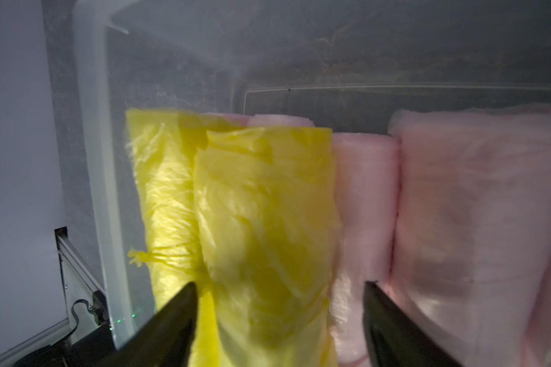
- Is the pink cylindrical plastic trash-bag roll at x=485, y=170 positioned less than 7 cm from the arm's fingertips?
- no
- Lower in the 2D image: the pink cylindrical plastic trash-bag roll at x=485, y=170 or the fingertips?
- the fingertips
